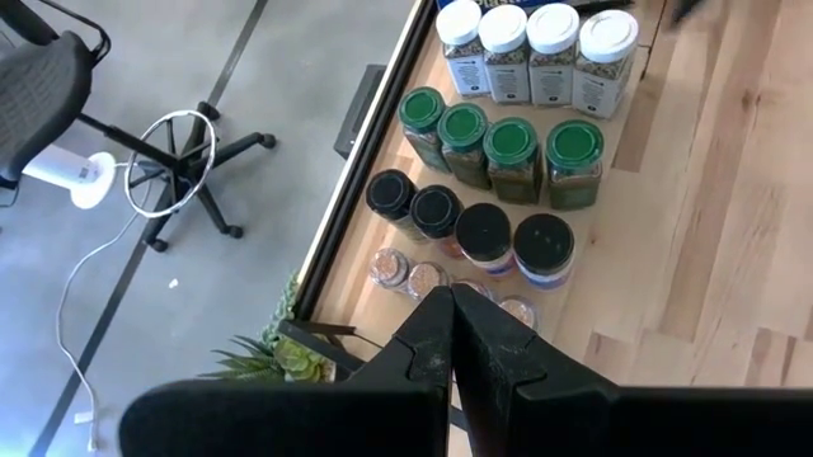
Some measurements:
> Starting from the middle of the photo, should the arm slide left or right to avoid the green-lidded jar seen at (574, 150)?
left
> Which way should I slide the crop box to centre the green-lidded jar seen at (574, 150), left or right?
right
